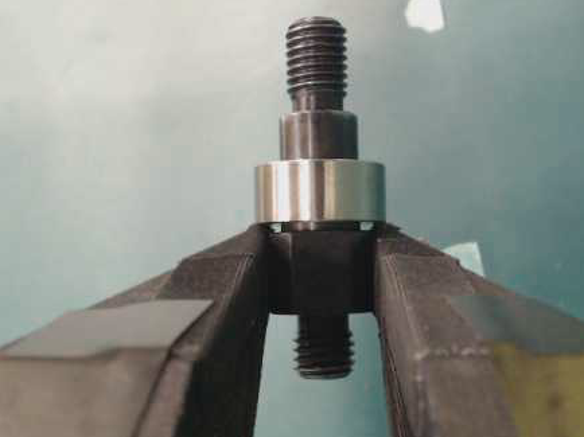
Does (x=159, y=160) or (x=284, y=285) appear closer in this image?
(x=284, y=285)

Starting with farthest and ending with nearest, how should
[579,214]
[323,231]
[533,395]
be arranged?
[579,214] → [323,231] → [533,395]

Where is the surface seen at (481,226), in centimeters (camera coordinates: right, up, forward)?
(5.2, -0.2, 24.0)

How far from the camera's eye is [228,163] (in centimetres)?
26.4

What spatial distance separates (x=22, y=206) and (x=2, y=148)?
2.3 cm

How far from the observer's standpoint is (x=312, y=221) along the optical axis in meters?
0.15

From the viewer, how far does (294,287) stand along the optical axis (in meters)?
0.15

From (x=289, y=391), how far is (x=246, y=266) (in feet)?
0.38

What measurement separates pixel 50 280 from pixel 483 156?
5.12 inches

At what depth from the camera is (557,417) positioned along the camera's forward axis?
0.07 meters

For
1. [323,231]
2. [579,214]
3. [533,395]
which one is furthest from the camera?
[579,214]

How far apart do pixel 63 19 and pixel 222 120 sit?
73 mm

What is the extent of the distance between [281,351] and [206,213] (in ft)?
0.16

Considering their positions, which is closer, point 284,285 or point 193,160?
point 284,285

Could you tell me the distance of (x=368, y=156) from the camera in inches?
10.07

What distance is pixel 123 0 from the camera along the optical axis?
299 millimetres

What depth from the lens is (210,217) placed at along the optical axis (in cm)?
25.8

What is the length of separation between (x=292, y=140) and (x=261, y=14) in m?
0.14

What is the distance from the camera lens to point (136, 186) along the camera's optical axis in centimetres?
26.6

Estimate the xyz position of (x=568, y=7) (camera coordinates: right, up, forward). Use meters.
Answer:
(0.083, 0.064, 0.260)

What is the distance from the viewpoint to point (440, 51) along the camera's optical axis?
26.4 centimetres

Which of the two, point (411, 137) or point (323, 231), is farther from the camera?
point (411, 137)

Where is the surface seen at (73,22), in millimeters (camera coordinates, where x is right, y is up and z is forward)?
(-73, 66, 298)
